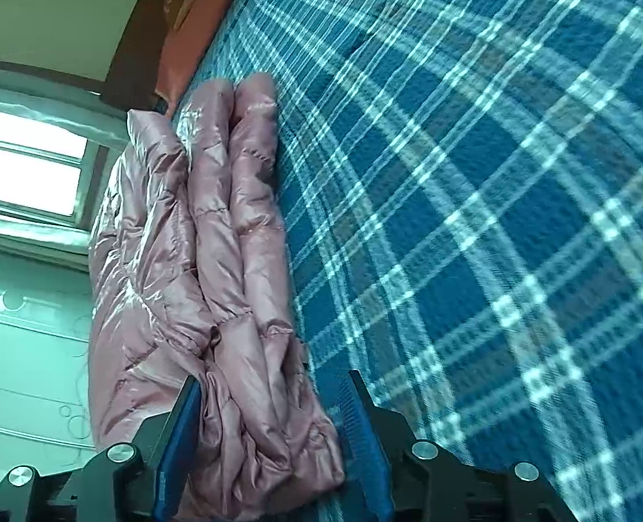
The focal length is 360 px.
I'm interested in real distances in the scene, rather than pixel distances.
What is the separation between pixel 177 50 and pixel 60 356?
2.24 meters

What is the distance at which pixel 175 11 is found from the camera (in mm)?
1195

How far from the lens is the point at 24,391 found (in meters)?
1.72

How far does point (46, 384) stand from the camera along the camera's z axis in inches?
73.39

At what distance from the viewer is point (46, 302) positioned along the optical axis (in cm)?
223.8

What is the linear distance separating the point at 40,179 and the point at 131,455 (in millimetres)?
3041

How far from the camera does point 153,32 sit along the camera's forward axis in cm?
152.0

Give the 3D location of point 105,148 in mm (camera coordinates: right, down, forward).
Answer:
(-1433, -804, 2045)

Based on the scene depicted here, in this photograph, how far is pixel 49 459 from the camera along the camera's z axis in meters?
1.56

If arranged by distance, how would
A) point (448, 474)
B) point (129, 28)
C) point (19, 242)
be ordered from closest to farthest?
point (448, 474), point (129, 28), point (19, 242)

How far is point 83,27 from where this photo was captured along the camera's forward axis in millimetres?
1418

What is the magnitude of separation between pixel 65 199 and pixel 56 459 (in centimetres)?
200.2

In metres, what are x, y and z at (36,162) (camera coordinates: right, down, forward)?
(-2.108, -0.819, 2.017)

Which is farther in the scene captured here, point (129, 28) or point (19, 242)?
point (19, 242)

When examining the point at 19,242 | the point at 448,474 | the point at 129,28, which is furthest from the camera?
the point at 19,242

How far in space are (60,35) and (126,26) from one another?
1.525 feet

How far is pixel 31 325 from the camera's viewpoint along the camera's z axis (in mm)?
2035

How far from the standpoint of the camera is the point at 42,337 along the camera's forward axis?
6.709 ft

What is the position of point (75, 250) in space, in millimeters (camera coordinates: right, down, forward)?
(-1958, -125, 2393)

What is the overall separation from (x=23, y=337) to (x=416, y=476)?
2.93 m

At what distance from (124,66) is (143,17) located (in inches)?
12.68

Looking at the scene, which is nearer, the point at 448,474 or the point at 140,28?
the point at 448,474
